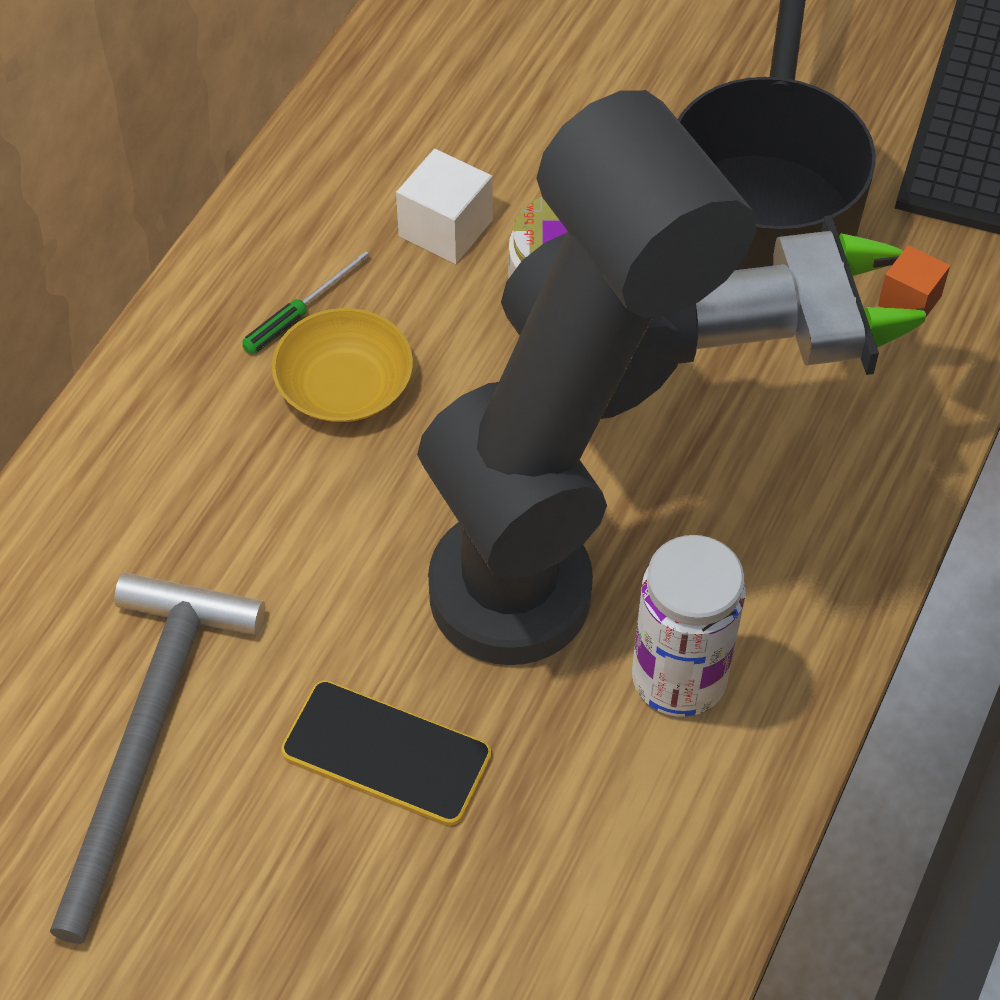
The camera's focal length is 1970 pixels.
the phone @ (387, 752) observed depth:
4.7 feet
nearer of the jar @ (687, 625) and pixel (600, 446):
the jar @ (687, 625)
the screwdriver @ (291, 313) distance from viewpoint:
5.4 feet
depth of pixel (798, 37):
5.6 feet
range to the block @ (914, 281):
4.7 feet
distance between the block @ (914, 281) and pixel (478, 714):
1.5 feet
pixel (76, 825) depth:
4.6 feet
proximity winner pixel (328, 446) vs pixel (438, 16):
pixel (328, 446)
